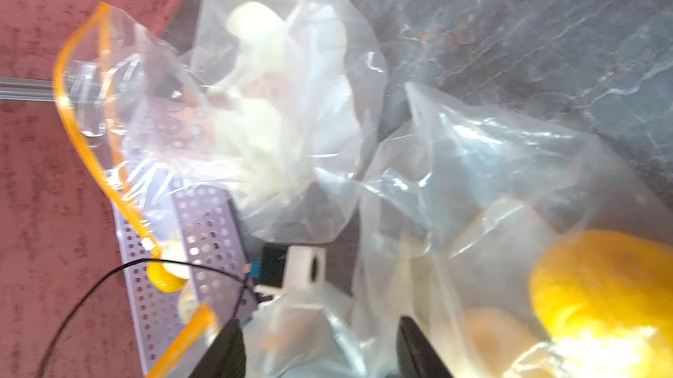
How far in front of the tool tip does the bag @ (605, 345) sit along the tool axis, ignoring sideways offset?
Roughly 29 mm.
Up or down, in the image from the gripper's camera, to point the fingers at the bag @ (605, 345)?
Down.
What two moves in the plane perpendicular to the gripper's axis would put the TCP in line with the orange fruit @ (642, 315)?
Right 129 mm and down 28 mm.
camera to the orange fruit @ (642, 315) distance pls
Roughly 135 mm.
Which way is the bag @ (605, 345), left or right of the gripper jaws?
Right.
